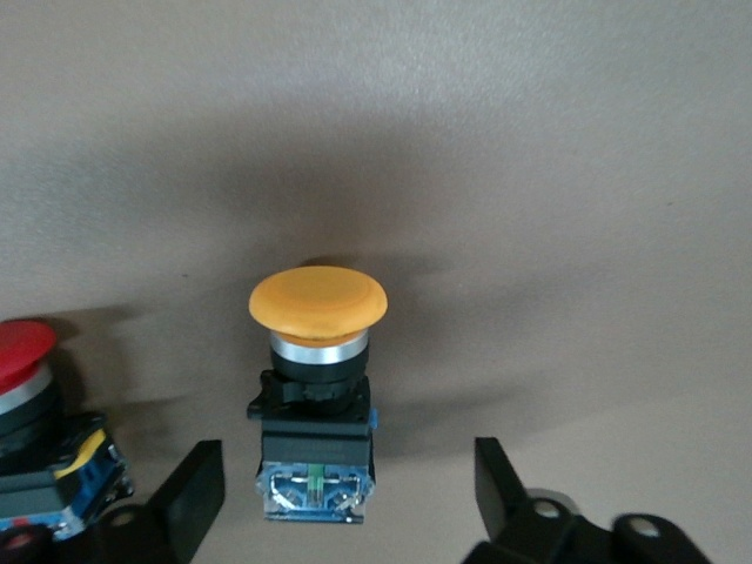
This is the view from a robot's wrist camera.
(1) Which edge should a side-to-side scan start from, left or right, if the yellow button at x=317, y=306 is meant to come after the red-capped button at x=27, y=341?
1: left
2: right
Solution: 1
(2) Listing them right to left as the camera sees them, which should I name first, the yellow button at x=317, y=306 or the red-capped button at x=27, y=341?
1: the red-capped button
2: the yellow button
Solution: 2
